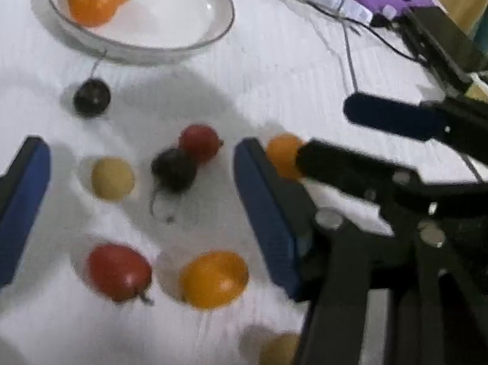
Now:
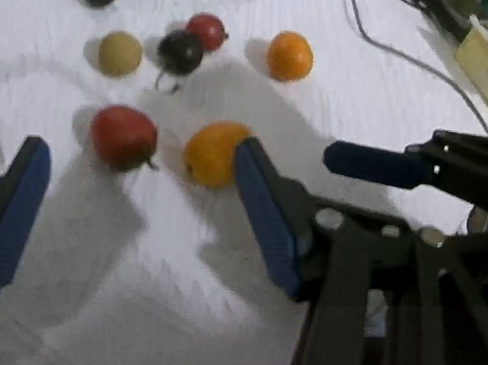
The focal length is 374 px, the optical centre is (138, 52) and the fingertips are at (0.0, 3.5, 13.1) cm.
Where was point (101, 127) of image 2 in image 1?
[96, 265]
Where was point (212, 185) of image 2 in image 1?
[208, 306]
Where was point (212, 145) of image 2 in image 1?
[205, 273]
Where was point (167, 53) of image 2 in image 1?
[161, 172]
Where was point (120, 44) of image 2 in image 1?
[113, 169]
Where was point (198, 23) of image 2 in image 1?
[191, 136]
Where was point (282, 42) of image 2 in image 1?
[278, 145]
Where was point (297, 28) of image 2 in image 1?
[295, 115]
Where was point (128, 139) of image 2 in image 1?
[122, 278]
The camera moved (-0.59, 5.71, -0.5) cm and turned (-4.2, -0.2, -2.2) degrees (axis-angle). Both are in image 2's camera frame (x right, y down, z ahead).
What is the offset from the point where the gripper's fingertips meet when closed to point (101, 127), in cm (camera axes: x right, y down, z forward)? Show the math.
Same point in image 1: (96, 265)
Lens distortion: too large to triangulate
Depth by eye ~ 16.8 cm
Right of the camera = (x - centre x) * depth / focal length = (101 - 138) * 16.8 / 374 = -1.7 cm
Down from the camera = (y - centre y) * depth / focal length = (127 - 52) * 16.8 / 374 = 3.4 cm
Offset = (right, down, depth) - fingertips = (-1.7, 3.4, 16.8) - (0.0, 3.5, 13.1) = (-1.7, -0.1, 3.7) cm
Between the fingers? no
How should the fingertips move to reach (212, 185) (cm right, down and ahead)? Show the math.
Same point in image 1: (208, 306)
Lens distortion: too large to triangulate
Depth by eye ~ 16.9 cm
Right of the camera ~ 3.6 cm
Down from the camera ~ 6.4 cm
Offset = (right, down, depth) - fingertips = (3.6, 6.4, 16.9) - (0.0, 3.5, 13.1) = (3.6, 2.9, 3.8) cm
Between the fingers? no
